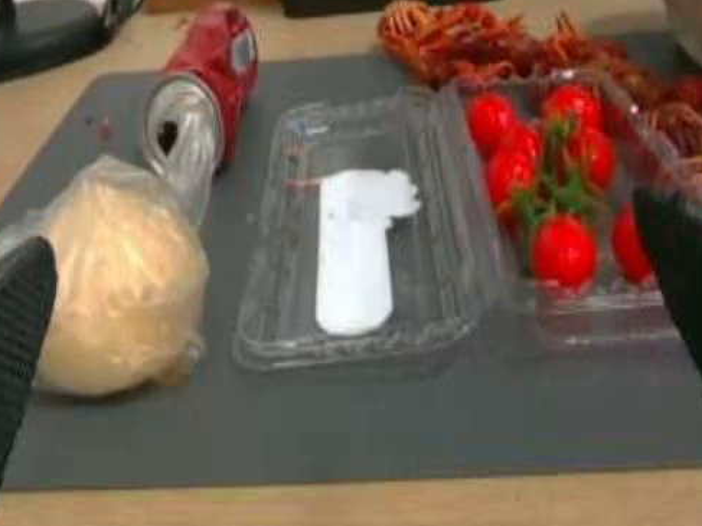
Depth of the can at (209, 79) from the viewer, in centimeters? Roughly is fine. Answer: Approximately 42cm
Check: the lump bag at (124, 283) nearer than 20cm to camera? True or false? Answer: False
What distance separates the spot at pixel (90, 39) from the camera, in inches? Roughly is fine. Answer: Approximately 26in
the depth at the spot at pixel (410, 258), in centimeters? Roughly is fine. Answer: Approximately 34cm
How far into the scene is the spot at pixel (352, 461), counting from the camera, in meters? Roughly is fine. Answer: Approximately 0.26m
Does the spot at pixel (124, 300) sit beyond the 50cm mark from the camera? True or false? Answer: False
